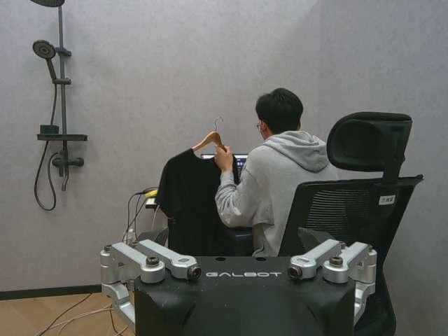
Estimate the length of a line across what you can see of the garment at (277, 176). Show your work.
Real size: about 44.0 cm
Edges: (240, 225), (311, 135)
Size in pixels = sqrt((311 - 240)^2 + (225 - 135)^2) = 115 px
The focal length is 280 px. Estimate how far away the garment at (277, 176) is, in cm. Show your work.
Depth = focal length * real size / size in pixels = 280 * 44.0 / 115 = 107.1 cm
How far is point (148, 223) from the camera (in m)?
1.96
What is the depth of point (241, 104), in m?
2.00
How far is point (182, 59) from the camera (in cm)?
190.9
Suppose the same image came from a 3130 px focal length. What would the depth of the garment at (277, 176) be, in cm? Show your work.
Depth = focal length * real size / size in pixels = 3130 * 44.0 / 115 = 1197.6 cm
